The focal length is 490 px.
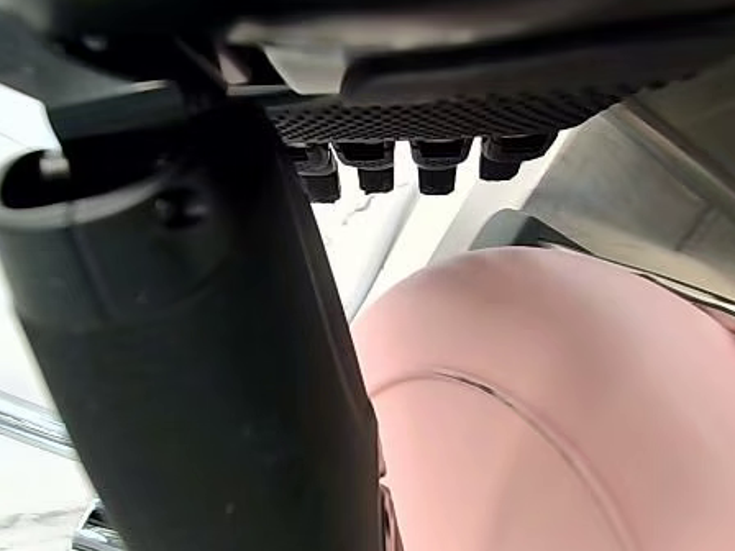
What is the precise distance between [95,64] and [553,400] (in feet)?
0.357

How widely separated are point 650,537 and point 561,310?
0.168 ft

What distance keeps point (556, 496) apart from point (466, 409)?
3.0 centimetres

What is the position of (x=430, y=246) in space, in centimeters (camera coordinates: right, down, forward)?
(4.8, -2.2, 37.4)

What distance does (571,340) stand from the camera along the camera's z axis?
0.379ft

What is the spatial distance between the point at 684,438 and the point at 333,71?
0.099 meters

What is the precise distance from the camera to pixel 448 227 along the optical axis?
13.38 inches

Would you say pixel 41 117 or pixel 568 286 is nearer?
pixel 568 286

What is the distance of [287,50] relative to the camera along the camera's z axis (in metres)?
0.056

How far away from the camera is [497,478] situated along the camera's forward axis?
4.80 inches

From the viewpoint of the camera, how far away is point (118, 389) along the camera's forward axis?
50mm

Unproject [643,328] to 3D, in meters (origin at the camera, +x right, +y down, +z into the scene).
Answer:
(0.063, 0.012, 0.109)

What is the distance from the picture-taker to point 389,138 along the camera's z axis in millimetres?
96

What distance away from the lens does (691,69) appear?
0.194 feet

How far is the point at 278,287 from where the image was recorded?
53mm

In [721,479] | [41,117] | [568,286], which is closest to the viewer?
[721,479]

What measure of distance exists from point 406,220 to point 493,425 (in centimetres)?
27.6

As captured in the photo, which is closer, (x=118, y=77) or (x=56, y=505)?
(x=118, y=77)

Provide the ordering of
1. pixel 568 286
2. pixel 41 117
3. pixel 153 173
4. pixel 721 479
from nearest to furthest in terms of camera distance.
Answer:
pixel 153 173 < pixel 721 479 < pixel 568 286 < pixel 41 117

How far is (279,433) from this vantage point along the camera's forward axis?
55 mm

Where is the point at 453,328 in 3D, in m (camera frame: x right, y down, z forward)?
(0.024, 0.015, 0.138)

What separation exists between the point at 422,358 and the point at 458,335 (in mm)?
13

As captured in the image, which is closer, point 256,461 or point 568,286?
point 256,461
